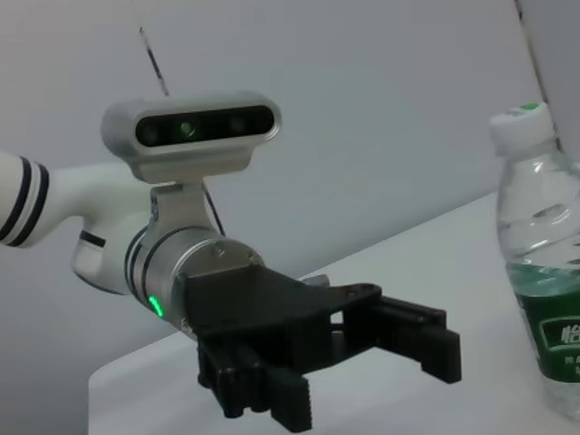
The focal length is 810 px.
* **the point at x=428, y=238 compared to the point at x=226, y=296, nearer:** the point at x=226, y=296
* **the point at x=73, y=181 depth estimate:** 55.1 cm
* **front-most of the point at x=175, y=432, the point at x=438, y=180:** the point at x=175, y=432
